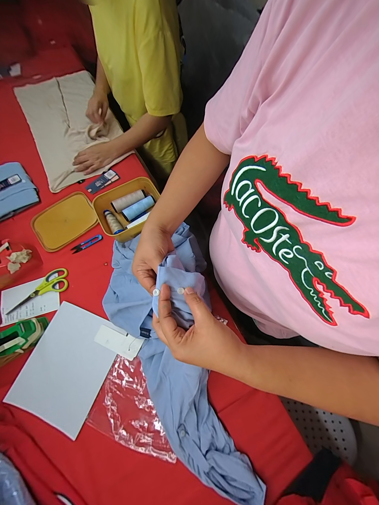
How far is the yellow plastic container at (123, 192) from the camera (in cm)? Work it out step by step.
Endpoints: (99, 224), (159, 194)
Actual size: about 21.4 cm
Size in the image = sqrt((159 - 99)^2 + (224 - 194)^2) = 67 px
Focal length: about 190 px
Distance = focal length * actual size / size in the image = 190 * 21.4 / 67 = 60.7 cm
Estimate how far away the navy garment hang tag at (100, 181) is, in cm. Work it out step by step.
Endpoints: (86, 190), (116, 172)
Actual size: about 12.6 cm
Size in the image = sqrt((116 - 86)^2 + (190 - 172)^2) = 35 px
Distance = focal length * actual size / size in the image = 190 * 12.6 / 35 = 68.4 cm
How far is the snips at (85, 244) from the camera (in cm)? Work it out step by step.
Endpoints: (72, 252), (103, 236)
Actual size: about 11.1 cm
Size in the image = sqrt((103 - 72)^2 + (252 - 236)^2) = 35 px
Distance = focal length * actual size / size in the image = 190 * 11.1 / 35 = 60.3 cm
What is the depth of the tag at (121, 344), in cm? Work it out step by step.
Endpoints: (97, 331), (139, 351)
Actual size: about 12.2 cm
Size in the image = sqrt((139 - 97)^2 + (351 - 331)^2) = 47 px
Distance = focal length * actual size / size in the image = 190 * 12.2 / 47 = 49.3 cm
